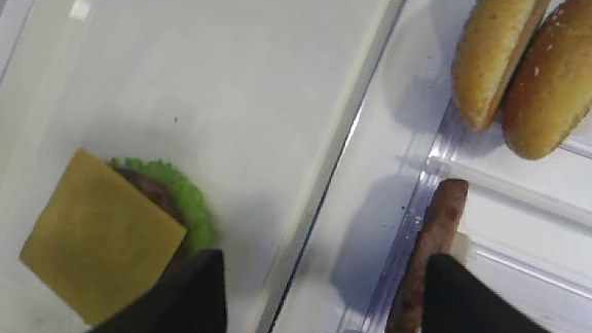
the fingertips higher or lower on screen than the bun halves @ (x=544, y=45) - Lower
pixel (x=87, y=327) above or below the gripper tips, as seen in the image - Below
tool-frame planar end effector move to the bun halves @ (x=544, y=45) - Right by 100 mm, then up by 38 mm
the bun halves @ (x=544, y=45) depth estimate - 234 mm
